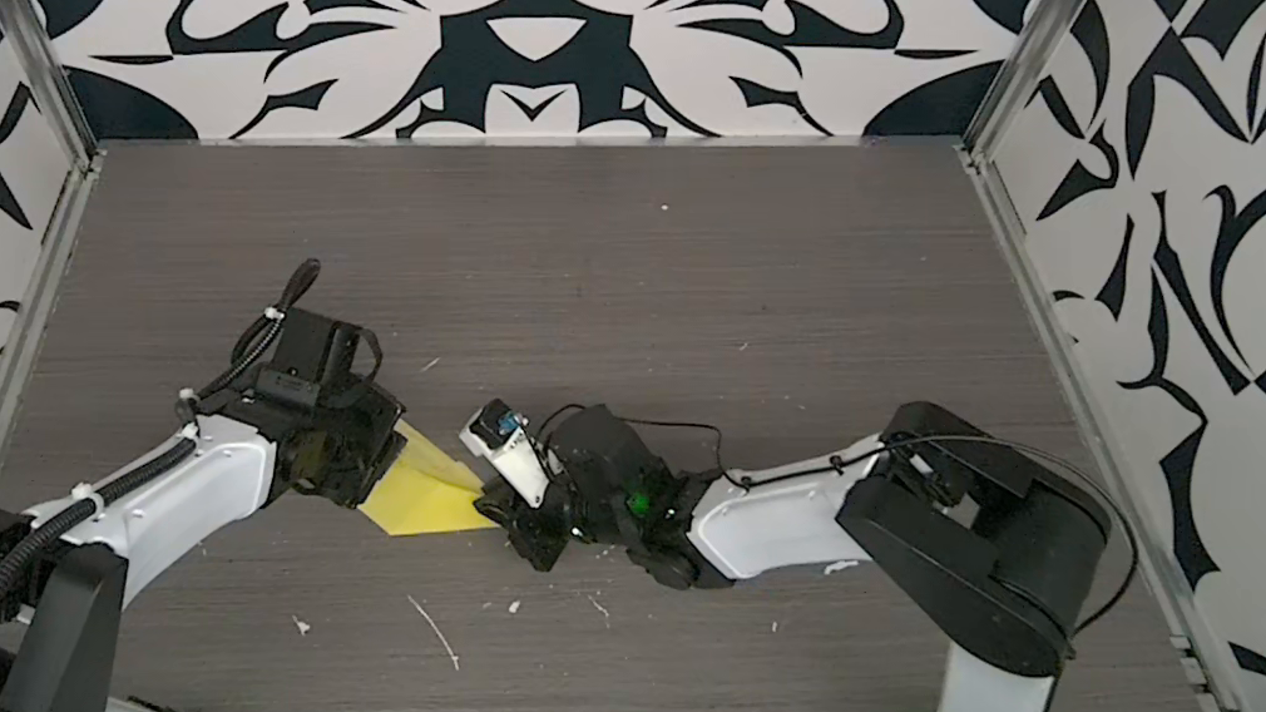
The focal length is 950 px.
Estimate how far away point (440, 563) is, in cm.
89.4
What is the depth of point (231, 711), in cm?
82.0
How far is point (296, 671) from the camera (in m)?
0.840
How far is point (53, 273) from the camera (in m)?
1.168
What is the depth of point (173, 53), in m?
1.179
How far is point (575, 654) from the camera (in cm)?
84.2
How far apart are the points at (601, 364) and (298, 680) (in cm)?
43.0
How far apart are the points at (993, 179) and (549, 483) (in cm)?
81.7
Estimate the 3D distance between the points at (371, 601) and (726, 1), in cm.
78.0
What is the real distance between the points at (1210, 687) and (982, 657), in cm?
53.1
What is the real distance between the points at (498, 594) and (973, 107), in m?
0.885
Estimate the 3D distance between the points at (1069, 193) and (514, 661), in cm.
82.2
